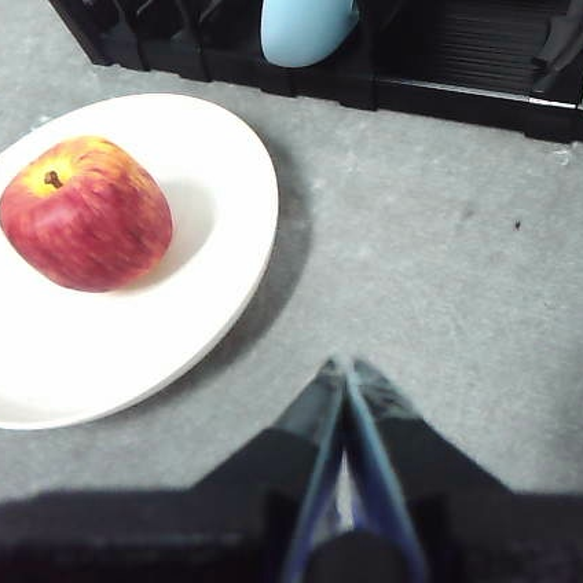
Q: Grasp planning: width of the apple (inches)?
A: 2.8in
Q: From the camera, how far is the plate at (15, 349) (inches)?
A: 12.1in
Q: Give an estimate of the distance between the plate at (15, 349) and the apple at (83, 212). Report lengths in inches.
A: 3.5in
